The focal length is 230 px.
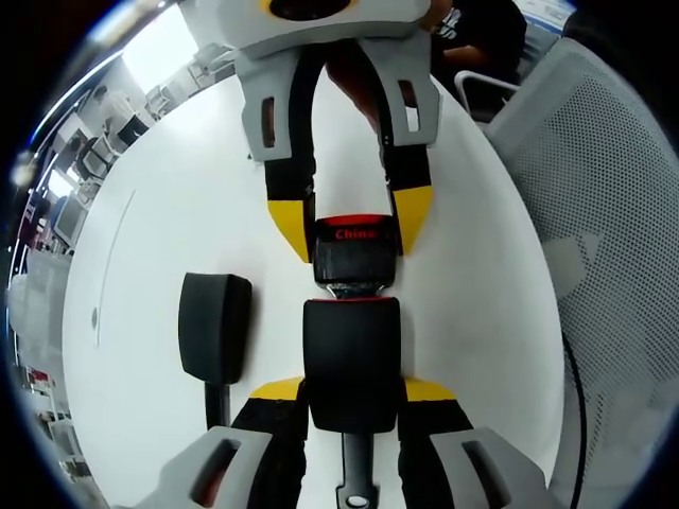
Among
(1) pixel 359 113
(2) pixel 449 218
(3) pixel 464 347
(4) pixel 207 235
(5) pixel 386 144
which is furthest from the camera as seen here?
(1) pixel 359 113

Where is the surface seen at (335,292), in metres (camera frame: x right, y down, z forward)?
(-0.008, 0.013, 0.131)

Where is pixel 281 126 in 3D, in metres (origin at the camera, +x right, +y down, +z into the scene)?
(-0.034, -0.071, 0.092)

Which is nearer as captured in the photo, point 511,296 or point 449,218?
point 511,296

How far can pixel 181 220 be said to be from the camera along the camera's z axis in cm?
18.8

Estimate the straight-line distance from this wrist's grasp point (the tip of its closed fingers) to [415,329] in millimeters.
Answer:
45

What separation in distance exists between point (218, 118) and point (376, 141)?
0.284 meters

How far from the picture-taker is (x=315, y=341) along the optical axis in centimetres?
10.6

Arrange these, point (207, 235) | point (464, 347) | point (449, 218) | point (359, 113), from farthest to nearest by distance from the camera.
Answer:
1. point (359, 113)
2. point (207, 235)
3. point (449, 218)
4. point (464, 347)

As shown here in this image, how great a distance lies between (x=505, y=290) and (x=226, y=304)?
18.4cm

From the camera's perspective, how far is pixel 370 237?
0.127 m

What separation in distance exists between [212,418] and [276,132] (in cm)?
18.8

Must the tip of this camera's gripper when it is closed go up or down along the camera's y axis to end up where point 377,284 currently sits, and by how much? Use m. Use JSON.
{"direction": "up", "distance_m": 0.050}

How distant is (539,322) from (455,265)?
82 mm

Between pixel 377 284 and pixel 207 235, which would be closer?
pixel 377 284

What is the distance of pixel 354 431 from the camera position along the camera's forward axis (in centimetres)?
9.5

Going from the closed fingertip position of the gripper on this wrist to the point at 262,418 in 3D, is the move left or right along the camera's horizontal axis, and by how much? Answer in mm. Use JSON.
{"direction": "left", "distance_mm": 35}

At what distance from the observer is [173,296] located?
0.159m

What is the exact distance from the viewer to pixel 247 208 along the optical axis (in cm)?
17.7

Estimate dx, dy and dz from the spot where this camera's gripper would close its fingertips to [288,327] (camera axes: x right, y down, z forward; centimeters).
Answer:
(-4.4, -2.1, 2.4)

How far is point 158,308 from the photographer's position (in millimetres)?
158

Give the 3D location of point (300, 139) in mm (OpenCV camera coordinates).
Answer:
(-26, -68, 101)

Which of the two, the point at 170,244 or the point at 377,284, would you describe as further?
the point at 170,244

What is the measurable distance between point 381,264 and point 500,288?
0.287ft

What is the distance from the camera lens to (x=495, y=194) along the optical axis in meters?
0.154

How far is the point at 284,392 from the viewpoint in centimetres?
8.3

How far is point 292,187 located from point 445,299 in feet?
0.370
